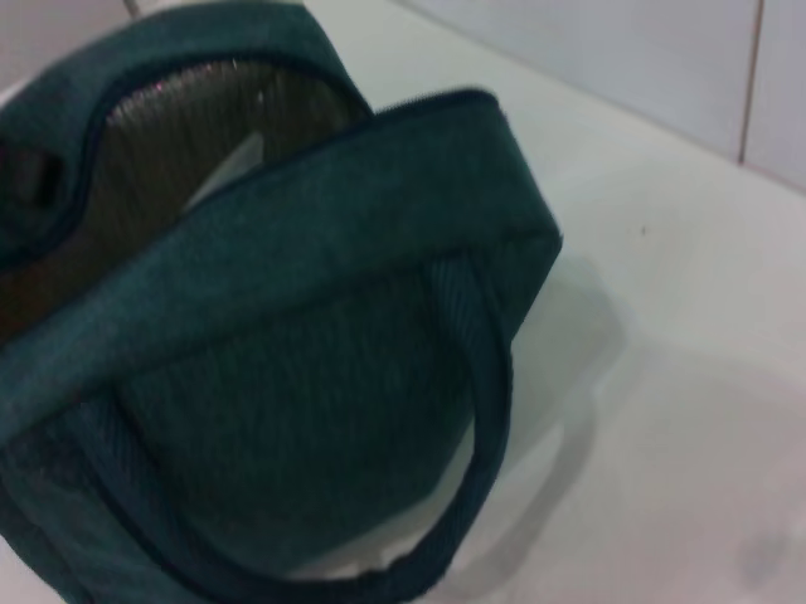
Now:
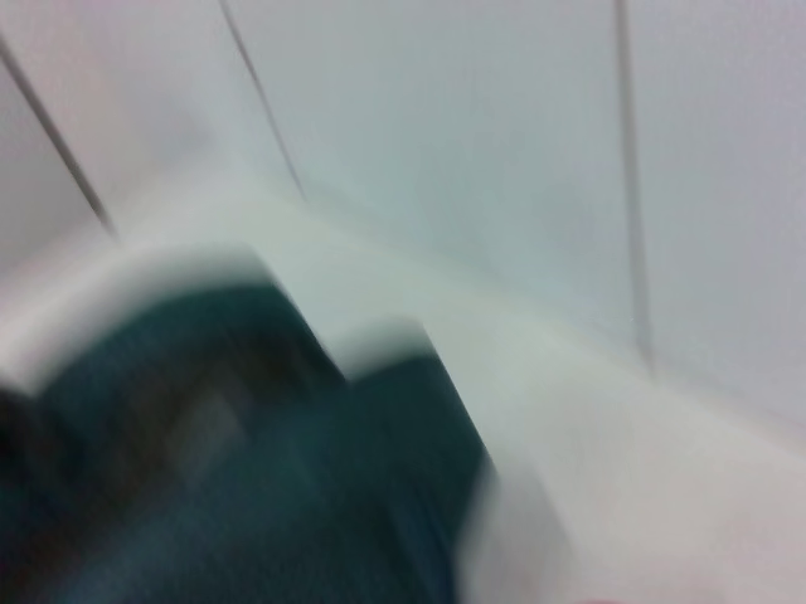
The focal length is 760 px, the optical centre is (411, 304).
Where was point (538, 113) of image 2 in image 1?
out of view
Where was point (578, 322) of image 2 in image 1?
[686, 180]
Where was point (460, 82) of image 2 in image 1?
out of view
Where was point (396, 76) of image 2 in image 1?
out of view
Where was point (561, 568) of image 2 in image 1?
[645, 452]
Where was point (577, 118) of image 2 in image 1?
out of view
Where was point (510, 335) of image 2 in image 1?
[602, 192]
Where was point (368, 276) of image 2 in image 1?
hidden
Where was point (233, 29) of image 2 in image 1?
out of view
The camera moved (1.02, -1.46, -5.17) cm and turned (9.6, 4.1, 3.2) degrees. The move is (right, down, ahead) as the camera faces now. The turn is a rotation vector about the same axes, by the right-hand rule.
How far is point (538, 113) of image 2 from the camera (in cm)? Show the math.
Same point in image 1: out of view, so can't triangulate
Depth by eye ≈ 37.2 cm
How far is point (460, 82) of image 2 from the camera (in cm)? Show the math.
Same point in image 1: out of view, so can't triangulate
Depth by eye ≈ 40.0 cm
